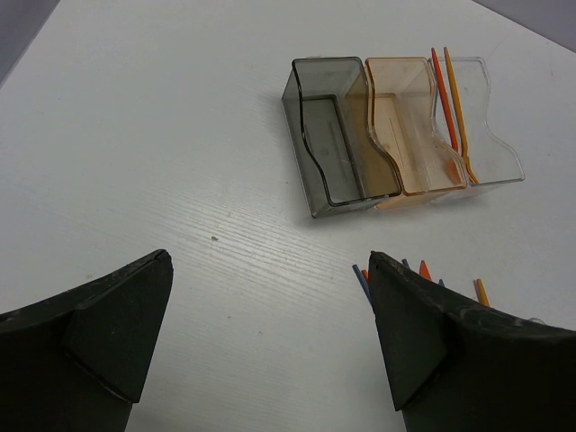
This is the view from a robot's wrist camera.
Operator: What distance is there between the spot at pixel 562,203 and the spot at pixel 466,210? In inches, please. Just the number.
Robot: 6.3
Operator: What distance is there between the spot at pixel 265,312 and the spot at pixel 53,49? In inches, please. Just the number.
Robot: 14.0
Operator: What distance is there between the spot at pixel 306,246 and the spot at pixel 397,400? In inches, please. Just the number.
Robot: 10.7
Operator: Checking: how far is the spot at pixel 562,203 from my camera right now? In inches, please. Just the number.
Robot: 19.0
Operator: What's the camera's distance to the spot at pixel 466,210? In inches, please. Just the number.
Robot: 17.4
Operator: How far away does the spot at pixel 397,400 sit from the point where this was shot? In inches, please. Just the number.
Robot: 4.4
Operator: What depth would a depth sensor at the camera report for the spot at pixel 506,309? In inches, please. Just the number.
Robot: 16.5
